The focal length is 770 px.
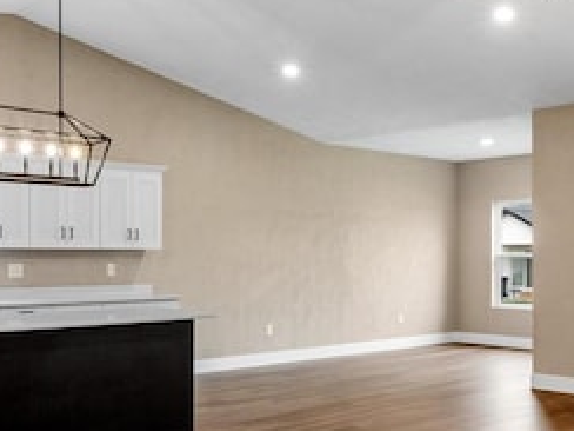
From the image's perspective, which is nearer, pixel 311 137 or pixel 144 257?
pixel 144 257

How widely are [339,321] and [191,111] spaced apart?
3331 mm

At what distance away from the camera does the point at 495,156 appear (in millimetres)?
11053

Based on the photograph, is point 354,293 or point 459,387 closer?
point 459,387

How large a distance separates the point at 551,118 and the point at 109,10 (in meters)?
4.21

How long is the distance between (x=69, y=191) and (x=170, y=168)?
1.33 metres

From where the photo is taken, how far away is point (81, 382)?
5224 millimetres

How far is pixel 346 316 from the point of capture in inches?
395

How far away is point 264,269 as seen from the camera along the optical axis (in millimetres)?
9183

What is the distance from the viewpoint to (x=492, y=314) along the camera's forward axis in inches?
432

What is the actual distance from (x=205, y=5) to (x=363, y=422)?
356cm

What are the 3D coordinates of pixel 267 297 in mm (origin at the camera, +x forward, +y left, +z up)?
(9184, 221, -997)

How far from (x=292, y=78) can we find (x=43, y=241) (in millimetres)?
2823

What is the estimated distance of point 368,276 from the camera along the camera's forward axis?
1030 cm

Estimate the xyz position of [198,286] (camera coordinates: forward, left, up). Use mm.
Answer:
(8562, 956, -794)

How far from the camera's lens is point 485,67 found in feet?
21.5

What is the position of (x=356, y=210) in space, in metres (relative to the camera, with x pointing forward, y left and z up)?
(10.25, -0.95, 0.05)

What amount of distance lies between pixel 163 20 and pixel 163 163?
1913 mm

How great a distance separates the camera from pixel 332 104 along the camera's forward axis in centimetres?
826

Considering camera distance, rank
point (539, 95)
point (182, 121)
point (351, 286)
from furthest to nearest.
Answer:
point (351, 286)
point (182, 121)
point (539, 95)

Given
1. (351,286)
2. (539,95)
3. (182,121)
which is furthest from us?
(351,286)

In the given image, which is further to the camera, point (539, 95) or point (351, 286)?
point (351, 286)

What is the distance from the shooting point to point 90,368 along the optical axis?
5288mm
